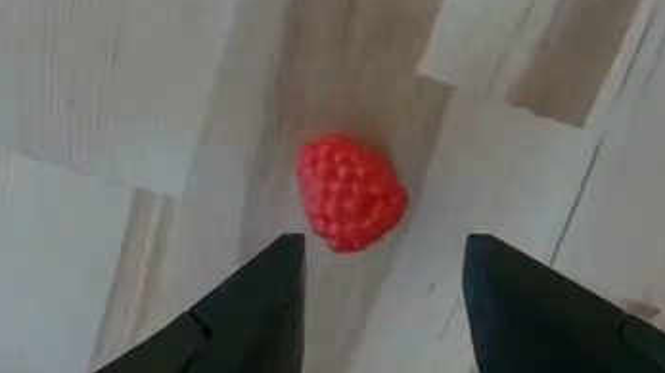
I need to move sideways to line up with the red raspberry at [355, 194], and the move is 7 millimetres to the left.
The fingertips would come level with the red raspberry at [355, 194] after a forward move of 33 millimetres.
